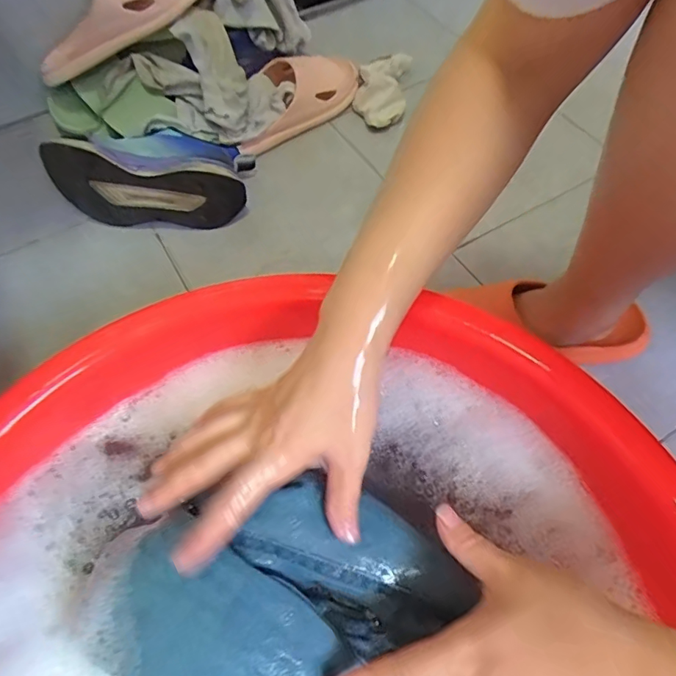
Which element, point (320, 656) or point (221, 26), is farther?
point (221, 26)

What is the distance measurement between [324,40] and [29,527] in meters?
0.800

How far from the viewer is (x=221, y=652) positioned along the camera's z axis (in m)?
0.265

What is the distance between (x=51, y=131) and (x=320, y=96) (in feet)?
1.466

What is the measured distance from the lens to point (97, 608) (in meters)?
0.282

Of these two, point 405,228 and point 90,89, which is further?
point 90,89

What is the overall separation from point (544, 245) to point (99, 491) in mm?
563

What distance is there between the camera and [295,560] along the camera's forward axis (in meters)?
0.303

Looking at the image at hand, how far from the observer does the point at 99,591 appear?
11.31 inches

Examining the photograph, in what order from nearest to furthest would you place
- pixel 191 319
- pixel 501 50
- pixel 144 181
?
pixel 501 50 → pixel 191 319 → pixel 144 181

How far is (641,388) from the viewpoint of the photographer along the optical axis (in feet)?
1.645

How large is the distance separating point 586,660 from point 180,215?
1.895ft

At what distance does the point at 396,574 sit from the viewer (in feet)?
1.000

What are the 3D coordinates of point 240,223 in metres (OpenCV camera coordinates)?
(-0.125, -0.147, 0.633)

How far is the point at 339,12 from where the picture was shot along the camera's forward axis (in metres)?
0.862

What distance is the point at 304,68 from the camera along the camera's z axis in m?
0.695

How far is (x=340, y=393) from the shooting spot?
297 millimetres

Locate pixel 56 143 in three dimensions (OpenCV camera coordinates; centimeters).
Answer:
(-31.9, -22.1, 55.8)

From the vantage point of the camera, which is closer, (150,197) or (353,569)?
(353,569)

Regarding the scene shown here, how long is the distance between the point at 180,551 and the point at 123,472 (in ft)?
0.357

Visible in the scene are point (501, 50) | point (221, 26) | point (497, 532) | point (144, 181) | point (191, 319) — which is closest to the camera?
point (501, 50)

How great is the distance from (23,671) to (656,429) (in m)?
0.543

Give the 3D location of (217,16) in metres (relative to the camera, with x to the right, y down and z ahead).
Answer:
(-0.158, -0.421, 0.643)
